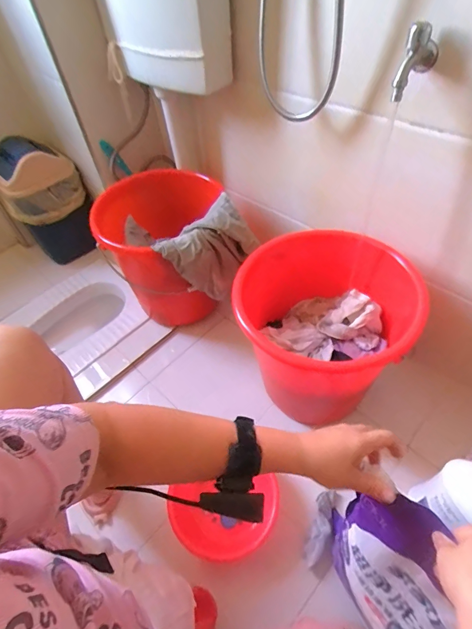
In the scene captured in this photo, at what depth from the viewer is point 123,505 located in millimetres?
768

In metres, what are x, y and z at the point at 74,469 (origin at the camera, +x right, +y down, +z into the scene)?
(-0.134, 0.128, 0.292)

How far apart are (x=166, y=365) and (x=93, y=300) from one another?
410 mm

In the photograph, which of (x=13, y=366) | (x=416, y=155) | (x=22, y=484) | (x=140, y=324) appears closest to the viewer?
(x=22, y=484)

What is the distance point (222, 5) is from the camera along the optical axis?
2.241ft

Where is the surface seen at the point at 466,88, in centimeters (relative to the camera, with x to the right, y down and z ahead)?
(35.9, -35.3, 54.9)

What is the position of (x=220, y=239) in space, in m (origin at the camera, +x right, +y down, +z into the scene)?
(-0.035, -0.171, 0.807)

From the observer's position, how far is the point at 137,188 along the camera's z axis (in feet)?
3.069

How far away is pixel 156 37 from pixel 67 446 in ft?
3.209

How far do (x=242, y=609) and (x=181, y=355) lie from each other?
601 millimetres

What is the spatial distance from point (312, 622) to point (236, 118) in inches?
44.18

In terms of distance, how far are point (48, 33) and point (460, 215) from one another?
872mm

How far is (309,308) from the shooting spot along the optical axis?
0.894 m

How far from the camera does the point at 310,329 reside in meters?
0.799

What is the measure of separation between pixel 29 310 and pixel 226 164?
781mm

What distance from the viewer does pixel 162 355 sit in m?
1.037

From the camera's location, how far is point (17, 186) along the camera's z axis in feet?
3.287

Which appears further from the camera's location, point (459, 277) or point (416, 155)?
point (459, 277)

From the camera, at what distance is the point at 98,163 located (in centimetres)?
100.3

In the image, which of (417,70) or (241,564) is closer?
(417,70)

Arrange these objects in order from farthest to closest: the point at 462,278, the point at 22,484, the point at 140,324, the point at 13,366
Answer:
the point at 140,324
the point at 462,278
the point at 13,366
the point at 22,484

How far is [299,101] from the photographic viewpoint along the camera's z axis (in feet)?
2.426

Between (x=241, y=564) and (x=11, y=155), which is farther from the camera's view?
(x=11, y=155)
